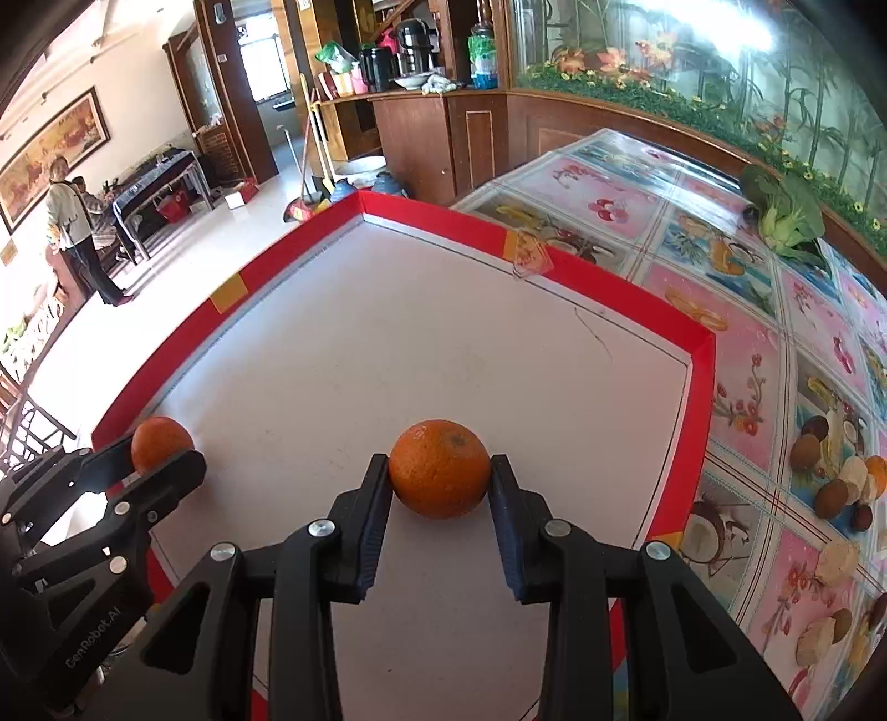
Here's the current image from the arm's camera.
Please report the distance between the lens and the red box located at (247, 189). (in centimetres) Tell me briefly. About 236.4 cm.
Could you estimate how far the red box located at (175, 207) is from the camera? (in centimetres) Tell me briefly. Roughly 240.9 cm.
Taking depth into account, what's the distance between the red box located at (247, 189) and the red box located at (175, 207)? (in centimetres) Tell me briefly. 101.5 cm
